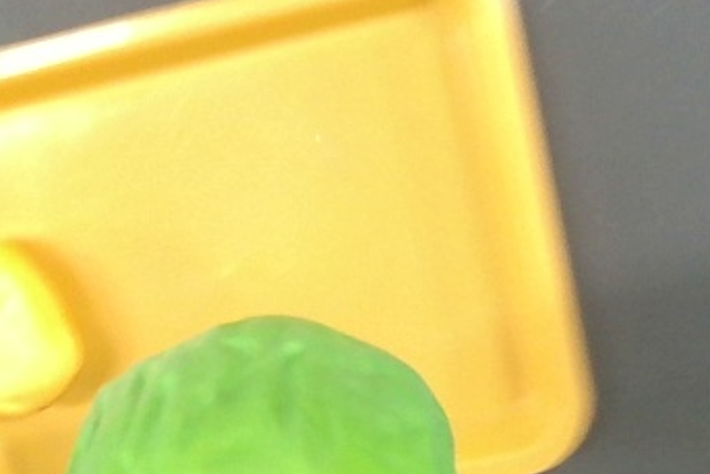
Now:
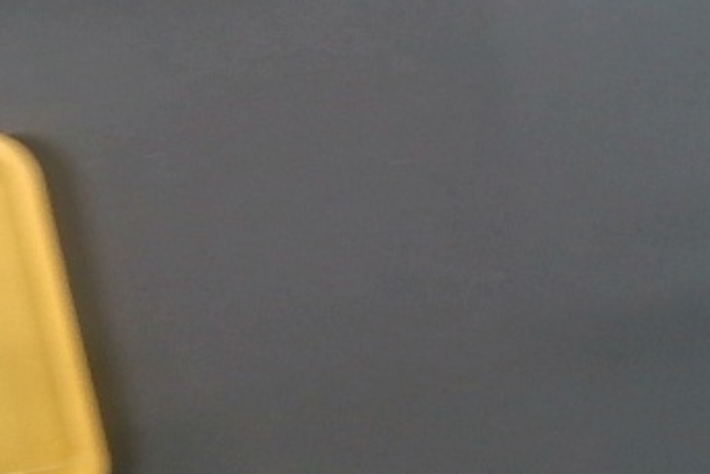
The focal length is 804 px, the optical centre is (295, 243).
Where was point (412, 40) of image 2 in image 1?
out of view
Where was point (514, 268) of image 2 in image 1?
out of view
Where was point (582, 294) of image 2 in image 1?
out of view
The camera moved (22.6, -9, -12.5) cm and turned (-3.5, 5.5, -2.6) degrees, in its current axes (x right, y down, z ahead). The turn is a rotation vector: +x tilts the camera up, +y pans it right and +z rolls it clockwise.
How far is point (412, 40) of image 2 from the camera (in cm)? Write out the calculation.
In image 1: out of view, so can't triangulate
Depth by eye ~ 53.0 cm
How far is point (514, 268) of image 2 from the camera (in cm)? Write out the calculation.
In image 1: out of view, so can't triangulate
Depth by eye ~ 56.2 cm
